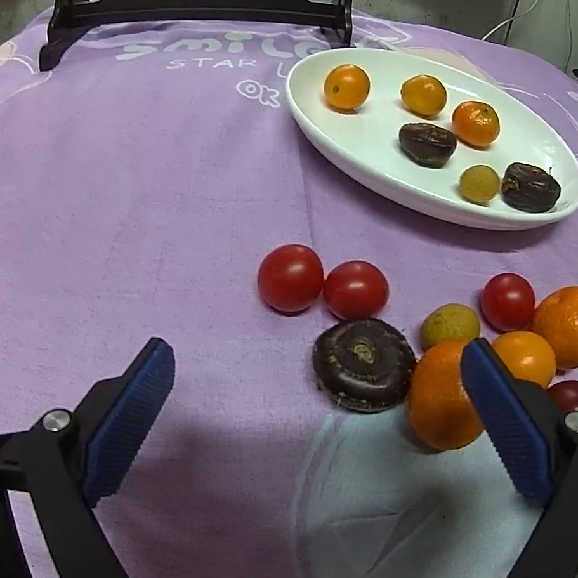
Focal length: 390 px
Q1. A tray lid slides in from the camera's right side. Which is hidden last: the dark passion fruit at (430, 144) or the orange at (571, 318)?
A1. The dark passion fruit.

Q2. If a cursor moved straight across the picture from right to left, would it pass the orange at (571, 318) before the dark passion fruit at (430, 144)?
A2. Yes.

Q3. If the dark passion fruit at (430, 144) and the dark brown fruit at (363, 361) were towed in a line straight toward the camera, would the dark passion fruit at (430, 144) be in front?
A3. No.

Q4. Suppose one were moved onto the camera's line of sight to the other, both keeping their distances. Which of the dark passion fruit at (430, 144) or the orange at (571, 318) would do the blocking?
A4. The orange.

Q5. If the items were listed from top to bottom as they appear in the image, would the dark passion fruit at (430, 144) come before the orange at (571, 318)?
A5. Yes.

